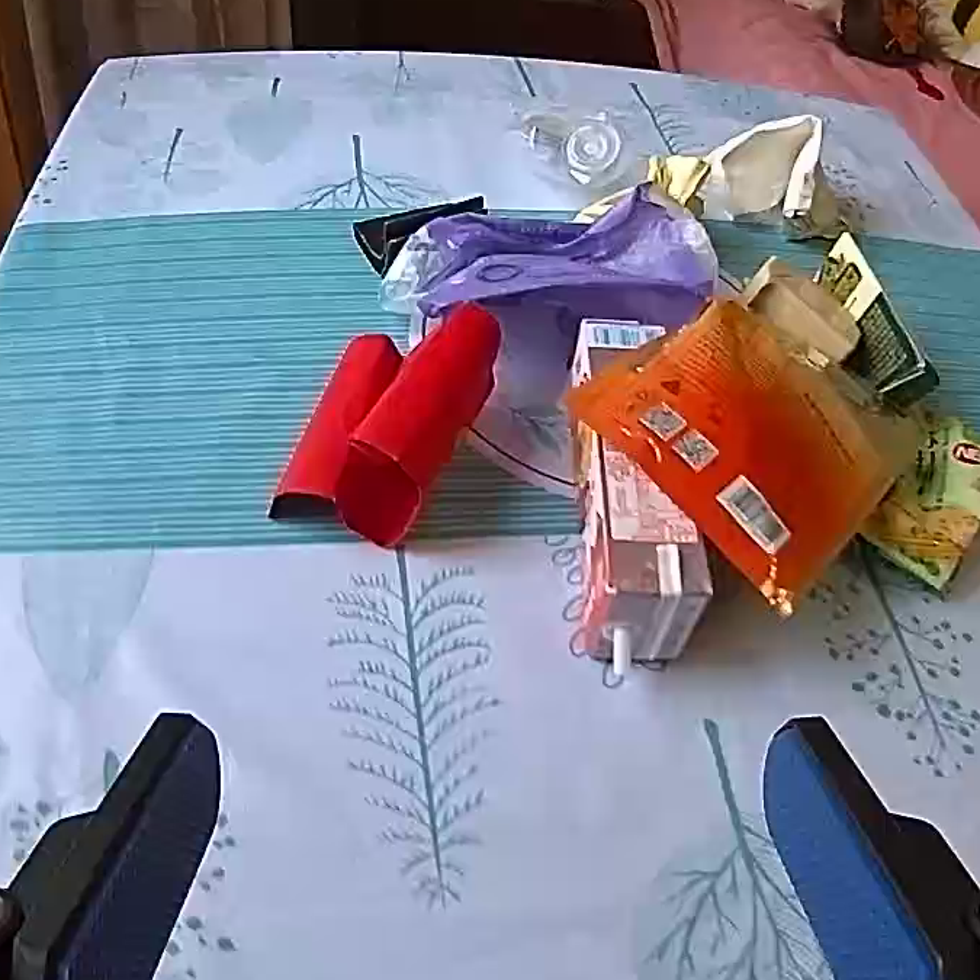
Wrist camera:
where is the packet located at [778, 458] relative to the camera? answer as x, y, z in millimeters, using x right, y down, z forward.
(107, -17, 320)
